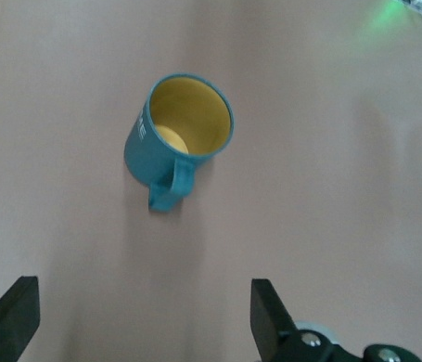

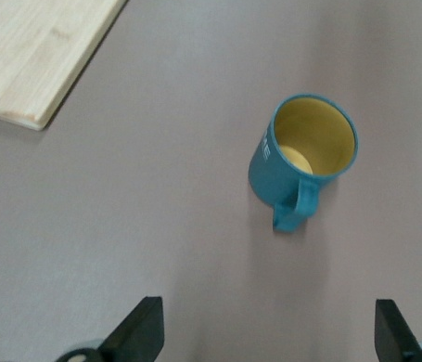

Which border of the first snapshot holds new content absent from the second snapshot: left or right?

Right.

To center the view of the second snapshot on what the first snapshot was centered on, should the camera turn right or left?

Right.

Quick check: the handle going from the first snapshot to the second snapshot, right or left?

Right.

